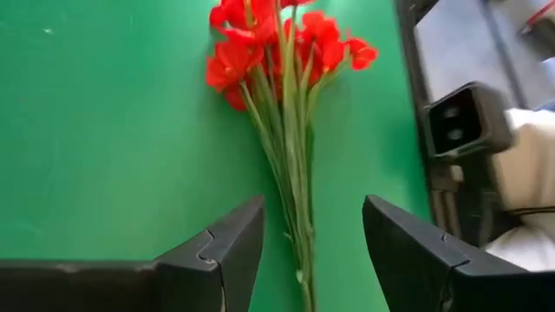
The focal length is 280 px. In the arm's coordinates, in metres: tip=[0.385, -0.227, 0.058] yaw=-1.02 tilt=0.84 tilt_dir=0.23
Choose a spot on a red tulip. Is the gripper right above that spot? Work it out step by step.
Red tulip: at (236, 59)
Spot straight below the gripper: (266, 233)
Gap right in the picture ≈ -0.029 m
Gap up in the picture ≈ 0.095 m
Picture right, in the arm's axes = (cos(yaw), sin(yaw)) = (cos(-1.02), sin(-1.02)) = (0.523, -0.852)
Picture up, in the arm's axes = (-sin(yaw), cos(yaw)) = (0.852, 0.523)
Move = gap right * picture right + gap up * picture up = -0.029 * (0.523, -0.852) + 0.095 * (0.852, 0.523) = (0.066, 0.074) m
Goal = tip + move = (0.385, -0.227) + (0.066, 0.074) = (0.451, -0.153) m
Distance to move = sqrt(0.066^2 + 0.074^2) = 0.099 m
Lined up (within 0.02 m)? 0.099 >= 0.02, so no
